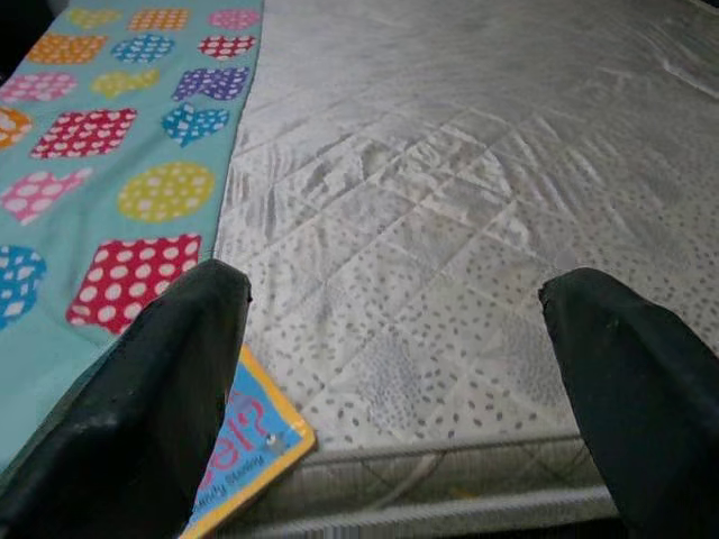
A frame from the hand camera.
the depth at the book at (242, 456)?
0.408 m
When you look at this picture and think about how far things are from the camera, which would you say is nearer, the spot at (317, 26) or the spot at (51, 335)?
The spot at (51, 335)
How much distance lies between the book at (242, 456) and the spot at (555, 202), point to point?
0.550 m
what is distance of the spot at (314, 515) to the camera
0.430 m
